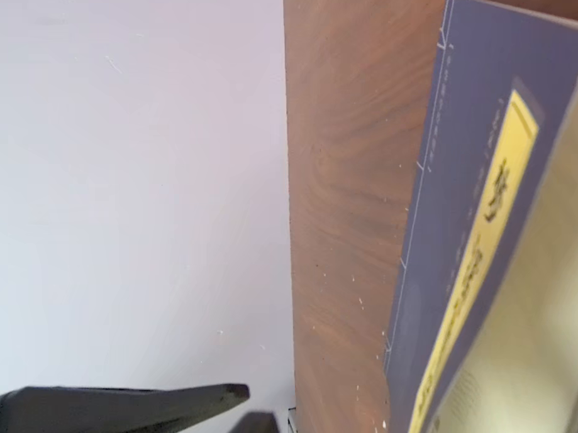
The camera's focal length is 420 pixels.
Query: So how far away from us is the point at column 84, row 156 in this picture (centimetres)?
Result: 60
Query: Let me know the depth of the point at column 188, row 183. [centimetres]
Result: 61
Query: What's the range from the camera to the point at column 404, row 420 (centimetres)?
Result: 22
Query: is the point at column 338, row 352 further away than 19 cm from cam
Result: yep
